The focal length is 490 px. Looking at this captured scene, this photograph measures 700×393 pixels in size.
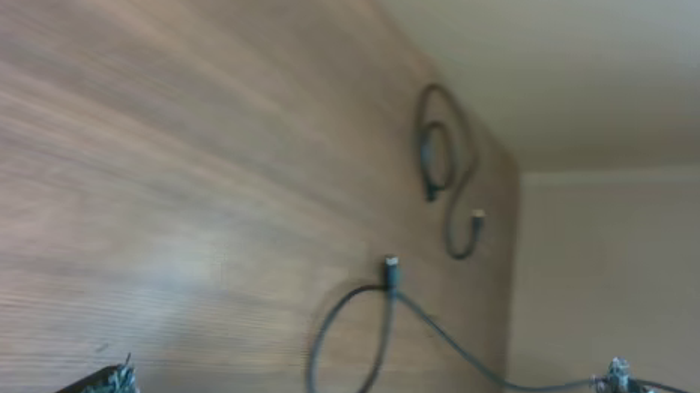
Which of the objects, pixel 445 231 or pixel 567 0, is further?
pixel 445 231

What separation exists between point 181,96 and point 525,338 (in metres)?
0.741

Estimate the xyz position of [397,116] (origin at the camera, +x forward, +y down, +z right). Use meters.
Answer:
(0.564, -0.091, 0.055)

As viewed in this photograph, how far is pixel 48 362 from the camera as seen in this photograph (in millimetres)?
263

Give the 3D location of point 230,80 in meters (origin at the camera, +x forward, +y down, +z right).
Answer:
(0.372, -0.086, -0.088)

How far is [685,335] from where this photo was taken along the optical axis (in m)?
0.710

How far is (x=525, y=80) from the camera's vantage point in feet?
2.085

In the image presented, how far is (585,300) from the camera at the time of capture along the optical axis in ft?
2.659

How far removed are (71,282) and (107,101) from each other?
0.107m

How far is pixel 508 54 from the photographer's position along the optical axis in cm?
58.8

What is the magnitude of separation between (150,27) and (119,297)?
0.562 ft

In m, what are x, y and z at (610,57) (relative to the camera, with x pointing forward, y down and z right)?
(0.557, -0.161, 0.303)

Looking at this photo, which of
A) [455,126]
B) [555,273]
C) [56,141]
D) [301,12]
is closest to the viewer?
[56,141]

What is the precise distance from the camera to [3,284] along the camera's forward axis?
250 millimetres

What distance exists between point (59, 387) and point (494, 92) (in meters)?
0.602

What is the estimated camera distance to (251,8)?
39.2cm

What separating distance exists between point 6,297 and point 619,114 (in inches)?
28.27

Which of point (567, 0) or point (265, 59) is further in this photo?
point (567, 0)

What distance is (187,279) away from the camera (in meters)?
0.334

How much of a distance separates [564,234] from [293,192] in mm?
627

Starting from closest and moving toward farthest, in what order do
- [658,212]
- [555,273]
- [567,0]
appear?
1. [567,0]
2. [658,212]
3. [555,273]

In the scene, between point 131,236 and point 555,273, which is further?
point 555,273

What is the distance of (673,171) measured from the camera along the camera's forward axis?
787mm
